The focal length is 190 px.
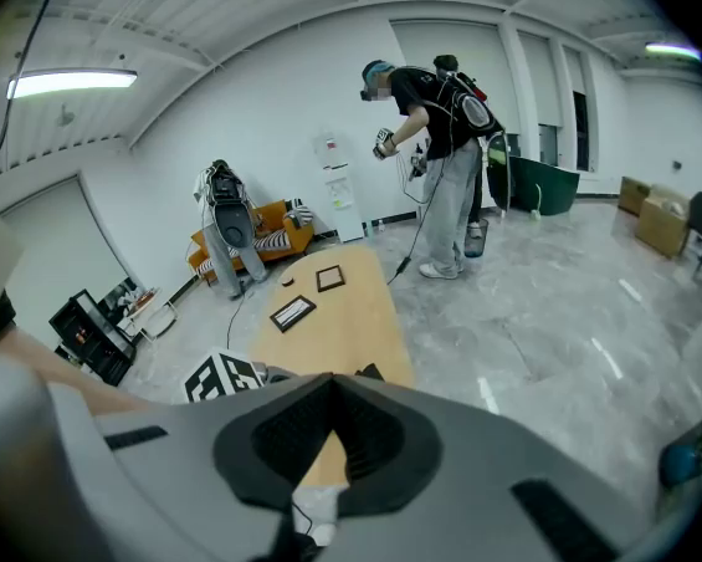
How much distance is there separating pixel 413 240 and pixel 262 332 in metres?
1.637

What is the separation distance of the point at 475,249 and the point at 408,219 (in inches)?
45.08

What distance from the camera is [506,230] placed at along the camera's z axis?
153.1cm

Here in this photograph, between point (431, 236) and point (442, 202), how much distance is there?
9.10 inches

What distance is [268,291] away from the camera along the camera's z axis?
5.686 ft

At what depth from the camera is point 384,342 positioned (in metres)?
0.461

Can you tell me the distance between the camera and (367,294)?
0.638 m

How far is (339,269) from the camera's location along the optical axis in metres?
0.799

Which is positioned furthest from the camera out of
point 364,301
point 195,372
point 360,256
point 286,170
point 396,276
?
point 286,170

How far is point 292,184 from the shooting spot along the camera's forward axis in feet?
6.775

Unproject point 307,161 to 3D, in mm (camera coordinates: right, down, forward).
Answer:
(-482, -1382, 1918)

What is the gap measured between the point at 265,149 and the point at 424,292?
2265 millimetres

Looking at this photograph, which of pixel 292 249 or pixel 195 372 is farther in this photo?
pixel 292 249

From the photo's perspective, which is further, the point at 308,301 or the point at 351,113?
the point at 351,113

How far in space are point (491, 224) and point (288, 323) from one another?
2.131m

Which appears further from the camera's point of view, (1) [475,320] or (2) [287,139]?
(2) [287,139]

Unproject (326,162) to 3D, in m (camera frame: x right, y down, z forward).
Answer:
(-0.242, -1.225, 1.745)

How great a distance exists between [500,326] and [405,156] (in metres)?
1.957

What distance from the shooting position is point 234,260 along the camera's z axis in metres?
1.995

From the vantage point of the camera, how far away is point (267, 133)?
171.4cm

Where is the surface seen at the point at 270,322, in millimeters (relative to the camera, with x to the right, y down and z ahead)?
(-291, 151, 634)

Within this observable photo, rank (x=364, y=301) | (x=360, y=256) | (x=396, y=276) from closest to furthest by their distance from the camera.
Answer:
(x=364, y=301) < (x=360, y=256) < (x=396, y=276)

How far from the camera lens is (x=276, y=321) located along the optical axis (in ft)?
2.016
